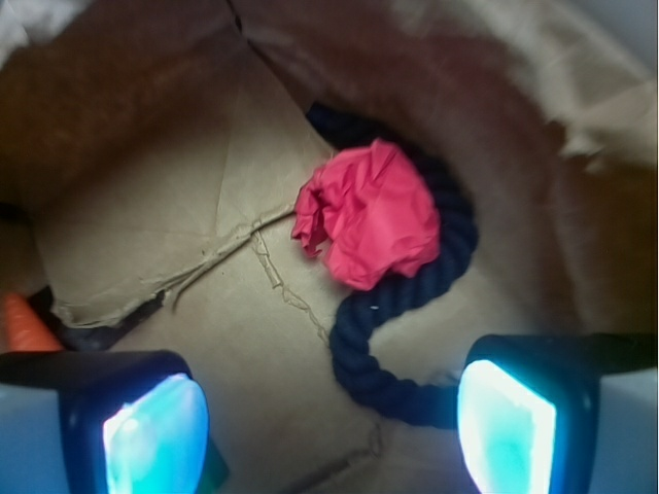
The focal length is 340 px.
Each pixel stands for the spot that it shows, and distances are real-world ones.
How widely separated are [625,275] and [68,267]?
220 millimetres

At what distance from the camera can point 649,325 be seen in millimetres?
82

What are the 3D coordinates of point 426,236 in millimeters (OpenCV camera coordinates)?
(39, -5, 115)

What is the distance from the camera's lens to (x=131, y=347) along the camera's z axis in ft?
0.512

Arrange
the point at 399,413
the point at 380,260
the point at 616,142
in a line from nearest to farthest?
the point at 616,142
the point at 380,260
the point at 399,413

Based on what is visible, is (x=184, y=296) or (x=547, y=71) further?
(x=184, y=296)

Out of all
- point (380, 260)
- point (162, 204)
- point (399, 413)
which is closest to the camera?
point (380, 260)

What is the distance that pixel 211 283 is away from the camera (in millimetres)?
158

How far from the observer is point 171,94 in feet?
0.562

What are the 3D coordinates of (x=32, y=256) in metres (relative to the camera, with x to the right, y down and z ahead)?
(-0.141, 0.002, 0.161)

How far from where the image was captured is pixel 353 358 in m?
0.134

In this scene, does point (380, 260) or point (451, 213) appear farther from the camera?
point (451, 213)

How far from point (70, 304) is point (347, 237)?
135 millimetres

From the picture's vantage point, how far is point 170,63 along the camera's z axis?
162 mm

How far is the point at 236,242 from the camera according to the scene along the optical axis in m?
0.155

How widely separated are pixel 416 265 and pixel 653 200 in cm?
6.7

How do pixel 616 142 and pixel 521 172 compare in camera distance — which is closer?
pixel 616 142

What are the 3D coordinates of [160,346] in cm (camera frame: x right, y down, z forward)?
(-7.1, 4.4, 15.6)

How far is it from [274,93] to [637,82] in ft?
0.473

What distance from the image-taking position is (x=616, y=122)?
7.0cm

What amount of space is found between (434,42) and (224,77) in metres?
0.121

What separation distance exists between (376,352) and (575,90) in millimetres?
116

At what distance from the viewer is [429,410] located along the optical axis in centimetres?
13.5
